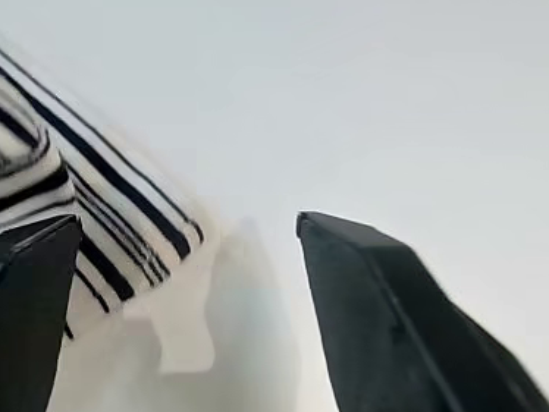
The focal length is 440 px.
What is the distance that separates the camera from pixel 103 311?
117 mm

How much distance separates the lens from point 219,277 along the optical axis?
0.424ft

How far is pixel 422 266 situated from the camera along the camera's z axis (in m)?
0.073

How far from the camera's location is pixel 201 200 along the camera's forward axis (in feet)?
0.441

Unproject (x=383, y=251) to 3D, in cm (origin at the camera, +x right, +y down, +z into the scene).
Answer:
(1.7, 0.7, 7.4)

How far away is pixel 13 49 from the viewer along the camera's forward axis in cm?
13.7

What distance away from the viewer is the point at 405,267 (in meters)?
0.072

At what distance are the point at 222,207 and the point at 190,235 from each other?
0.53 inches

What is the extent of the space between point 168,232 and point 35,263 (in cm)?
5.6

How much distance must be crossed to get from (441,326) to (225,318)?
0.074 meters

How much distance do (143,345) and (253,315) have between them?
0.032 meters

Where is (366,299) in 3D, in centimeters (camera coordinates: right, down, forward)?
(1.4, 1.4, 7.2)

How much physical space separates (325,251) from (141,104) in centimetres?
8.6

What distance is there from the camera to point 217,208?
0.443 ft

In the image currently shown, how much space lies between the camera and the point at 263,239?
5.34 inches

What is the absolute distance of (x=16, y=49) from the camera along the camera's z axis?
0.451 feet

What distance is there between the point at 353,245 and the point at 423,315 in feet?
0.053

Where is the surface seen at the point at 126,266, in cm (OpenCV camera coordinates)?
(-4.2, 1.7, 12.2)
